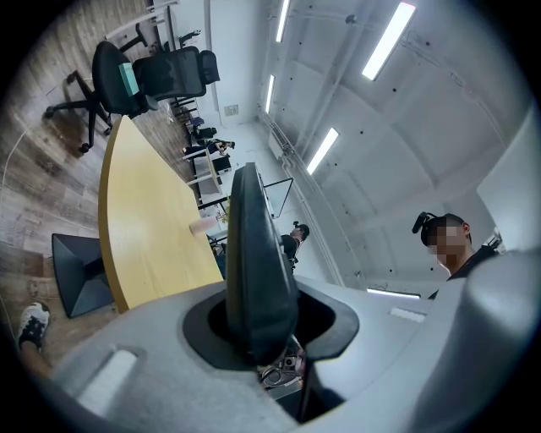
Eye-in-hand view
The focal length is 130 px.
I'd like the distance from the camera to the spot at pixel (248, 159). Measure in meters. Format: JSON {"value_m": 4.24}
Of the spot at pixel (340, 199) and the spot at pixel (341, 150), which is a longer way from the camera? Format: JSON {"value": "spot at pixel (340, 199)"}
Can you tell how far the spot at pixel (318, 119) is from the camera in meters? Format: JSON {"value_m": 2.68}
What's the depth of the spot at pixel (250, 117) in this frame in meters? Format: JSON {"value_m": 4.65}
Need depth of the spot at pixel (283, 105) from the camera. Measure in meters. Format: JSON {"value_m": 3.50}
